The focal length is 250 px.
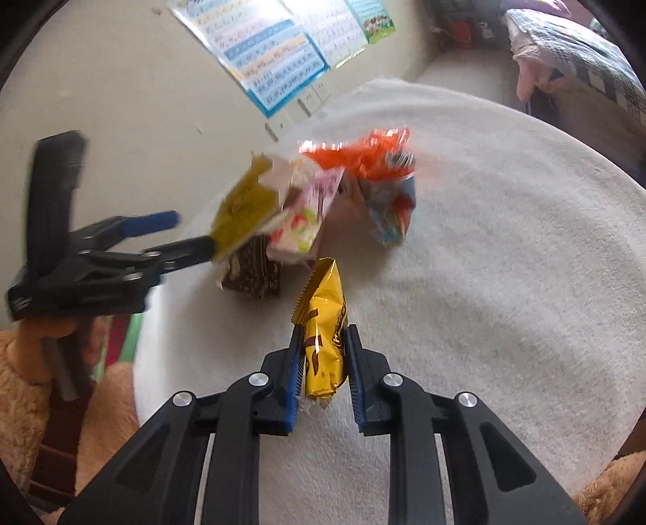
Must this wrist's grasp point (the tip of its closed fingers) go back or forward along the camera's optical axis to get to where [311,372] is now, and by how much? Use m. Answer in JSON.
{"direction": "back", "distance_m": 0.043}

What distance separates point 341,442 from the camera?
0.409ft

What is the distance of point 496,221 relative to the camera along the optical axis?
0.462 ft

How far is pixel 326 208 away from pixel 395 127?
173 mm

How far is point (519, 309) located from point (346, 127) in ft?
0.976

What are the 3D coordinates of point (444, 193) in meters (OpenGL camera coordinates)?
(0.096, 0.062, -0.173)

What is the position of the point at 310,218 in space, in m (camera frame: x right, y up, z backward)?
(-0.008, 0.035, -0.159)

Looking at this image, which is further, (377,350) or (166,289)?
(166,289)

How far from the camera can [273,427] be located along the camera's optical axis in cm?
6.3

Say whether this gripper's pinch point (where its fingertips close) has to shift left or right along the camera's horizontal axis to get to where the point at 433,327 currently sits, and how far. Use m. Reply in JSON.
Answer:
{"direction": "right", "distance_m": 0.064}

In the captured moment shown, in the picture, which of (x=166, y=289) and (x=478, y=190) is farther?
(x=166, y=289)

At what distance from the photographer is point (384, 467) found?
4.16 inches

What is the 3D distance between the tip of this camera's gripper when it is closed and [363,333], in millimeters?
35

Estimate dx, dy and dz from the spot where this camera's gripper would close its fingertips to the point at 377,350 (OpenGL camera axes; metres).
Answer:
(0.032, -0.011, -0.015)

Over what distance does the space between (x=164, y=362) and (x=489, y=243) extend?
13.86 inches

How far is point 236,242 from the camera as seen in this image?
199 mm

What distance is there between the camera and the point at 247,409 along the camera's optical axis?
6.3 cm

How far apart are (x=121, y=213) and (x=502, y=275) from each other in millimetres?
728

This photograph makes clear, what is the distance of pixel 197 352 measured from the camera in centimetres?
22.4

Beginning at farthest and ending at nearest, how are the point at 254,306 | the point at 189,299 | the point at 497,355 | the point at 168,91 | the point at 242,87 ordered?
the point at 242,87 > the point at 168,91 > the point at 189,299 > the point at 254,306 > the point at 497,355

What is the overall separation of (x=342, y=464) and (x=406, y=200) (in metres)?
0.173

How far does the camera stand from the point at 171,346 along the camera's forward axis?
25.3 cm

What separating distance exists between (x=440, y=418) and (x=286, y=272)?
0.172m

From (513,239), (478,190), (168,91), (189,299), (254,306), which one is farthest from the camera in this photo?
(168,91)

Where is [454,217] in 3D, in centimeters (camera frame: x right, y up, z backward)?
(9.6, 4.0, -16.0)

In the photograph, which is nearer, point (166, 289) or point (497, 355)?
point (497, 355)

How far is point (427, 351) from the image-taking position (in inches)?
5.11
